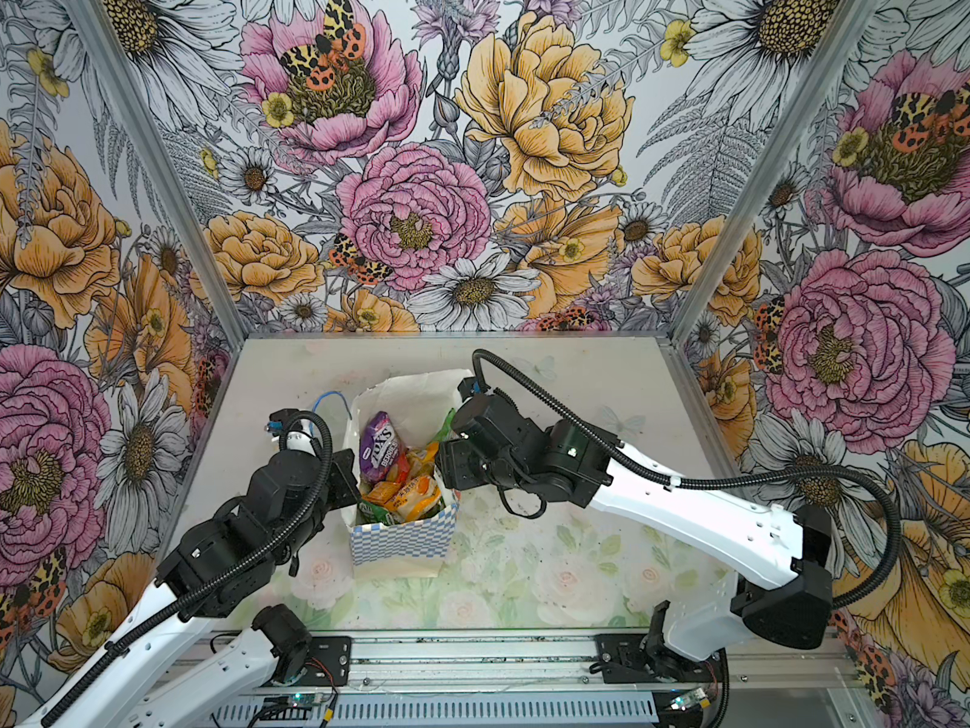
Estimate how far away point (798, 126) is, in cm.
84.3
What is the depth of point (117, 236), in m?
0.80
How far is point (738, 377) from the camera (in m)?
1.05
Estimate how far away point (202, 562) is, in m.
0.45
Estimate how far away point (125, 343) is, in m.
0.81
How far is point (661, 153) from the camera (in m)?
0.92
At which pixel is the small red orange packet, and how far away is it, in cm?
(403, 469), 82.9 cm
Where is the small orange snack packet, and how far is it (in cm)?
(382, 494), 79.9 cm
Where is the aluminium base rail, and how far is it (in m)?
(535, 679), 0.748 m
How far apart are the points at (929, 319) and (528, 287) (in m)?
0.71
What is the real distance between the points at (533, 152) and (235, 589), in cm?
88.0
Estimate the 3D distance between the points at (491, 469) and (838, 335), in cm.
67.6
